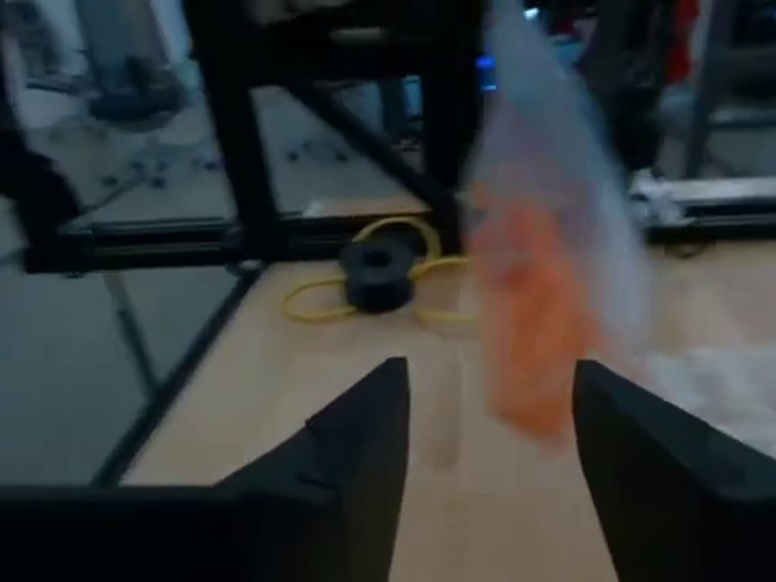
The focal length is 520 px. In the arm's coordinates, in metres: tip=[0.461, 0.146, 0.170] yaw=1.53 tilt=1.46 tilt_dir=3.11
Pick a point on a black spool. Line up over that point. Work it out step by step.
Black spool: at (379, 259)
Where the gripper would land: below the picture
Error right in the picture ~ -0.072 m
Error up in the picture ~ 0.345 m
Picture right, in the arm's axes = (cos(yaw), sin(yaw)) = (cos(1.53), sin(1.53)) = (0.041, 0.999)
Picture up, in the arm's axes = (-sin(yaw), cos(yaw)) = (-0.999, 0.041)
Move = error right * picture right + error up * picture up = -0.072 * (0.041, 0.999) + 0.345 * (-0.999, 0.041) = (-0.348, -0.058) m
Target = tip + move = (0.461, 0.146) + (-0.348, -0.058) = (0.113, 0.088) m
Distance to move = sqrt((-0.348)**2 + (-0.058)**2) = 0.353 m
Already lined up (within 0.02 m)? 0.353 >= 0.02, so no
